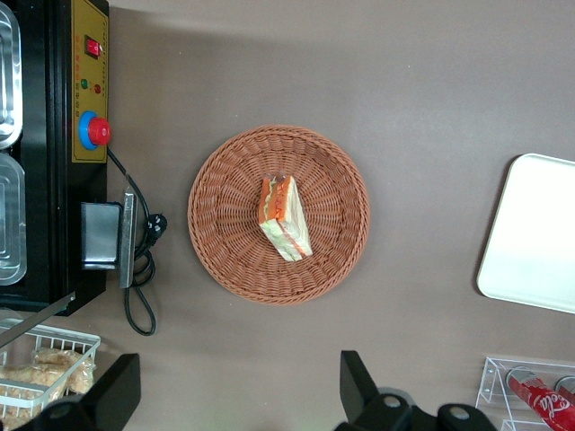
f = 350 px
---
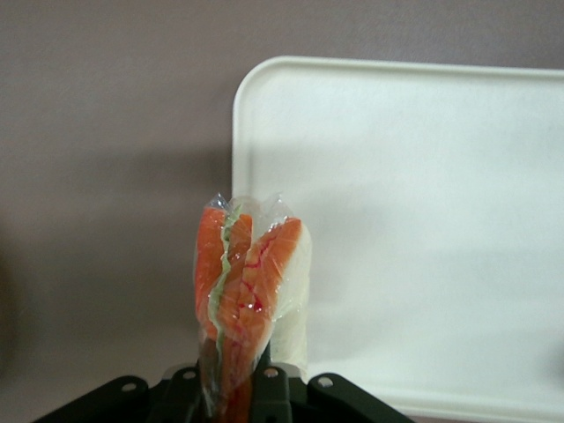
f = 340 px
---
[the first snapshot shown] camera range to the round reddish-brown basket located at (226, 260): 599 millimetres
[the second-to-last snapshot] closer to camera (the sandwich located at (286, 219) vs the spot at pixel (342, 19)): the sandwich located at (286, 219)
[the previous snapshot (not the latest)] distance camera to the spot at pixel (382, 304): 642 millimetres
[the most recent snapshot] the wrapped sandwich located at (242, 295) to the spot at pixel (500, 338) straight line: 232 millimetres
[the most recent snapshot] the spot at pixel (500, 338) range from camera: 268 millimetres
